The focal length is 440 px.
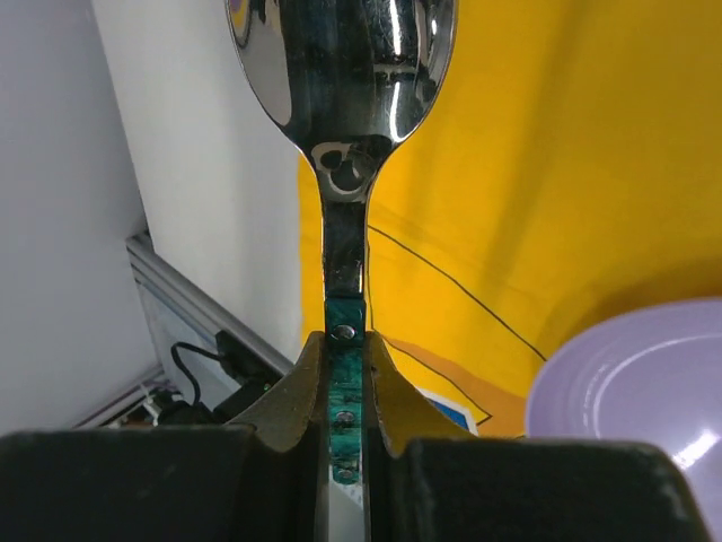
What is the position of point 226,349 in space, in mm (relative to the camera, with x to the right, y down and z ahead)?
(-158, 88, 519)

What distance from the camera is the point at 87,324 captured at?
62.7cm

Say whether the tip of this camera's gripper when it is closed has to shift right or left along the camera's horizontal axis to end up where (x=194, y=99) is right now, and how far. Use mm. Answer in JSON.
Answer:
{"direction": "left", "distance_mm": 124}

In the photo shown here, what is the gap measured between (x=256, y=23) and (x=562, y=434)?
0.297 feet

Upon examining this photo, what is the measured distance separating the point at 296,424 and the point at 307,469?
26 millimetres

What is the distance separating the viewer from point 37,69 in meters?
0.43

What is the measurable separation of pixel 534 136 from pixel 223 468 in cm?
19.0

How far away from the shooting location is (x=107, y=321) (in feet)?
2.14

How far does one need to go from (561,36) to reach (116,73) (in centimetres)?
39.4

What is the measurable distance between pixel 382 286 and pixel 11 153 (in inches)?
16.68

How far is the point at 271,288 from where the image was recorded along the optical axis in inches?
15.76

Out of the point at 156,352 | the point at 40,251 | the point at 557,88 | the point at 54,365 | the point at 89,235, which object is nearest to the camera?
the point at 557,88

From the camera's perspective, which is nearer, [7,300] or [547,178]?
[547,178]

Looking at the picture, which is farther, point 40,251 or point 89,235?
point 89,235

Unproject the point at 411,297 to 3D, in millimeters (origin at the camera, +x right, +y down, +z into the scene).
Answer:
(32, 15, 285)

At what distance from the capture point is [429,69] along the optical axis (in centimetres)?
9.2

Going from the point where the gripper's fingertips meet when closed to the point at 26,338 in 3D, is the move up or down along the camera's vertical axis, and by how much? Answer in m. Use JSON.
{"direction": "down", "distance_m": 0.062}

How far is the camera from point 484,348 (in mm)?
265

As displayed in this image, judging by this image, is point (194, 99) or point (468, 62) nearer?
point (468, 62)

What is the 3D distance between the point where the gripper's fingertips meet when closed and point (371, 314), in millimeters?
172

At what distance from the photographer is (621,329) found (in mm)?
183

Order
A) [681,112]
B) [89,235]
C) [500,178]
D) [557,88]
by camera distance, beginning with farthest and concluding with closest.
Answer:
[89,235] > [500,178] > [557,88] > [681,112]

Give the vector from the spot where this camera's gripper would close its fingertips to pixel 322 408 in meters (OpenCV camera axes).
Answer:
(-0.003, 0.004, -0.068)

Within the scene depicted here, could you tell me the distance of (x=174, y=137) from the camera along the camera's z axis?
0.39 meters

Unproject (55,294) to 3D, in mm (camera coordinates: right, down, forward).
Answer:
(-395, 25, 566)

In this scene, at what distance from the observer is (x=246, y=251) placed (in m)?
0.40

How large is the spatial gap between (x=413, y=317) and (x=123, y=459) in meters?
0.27
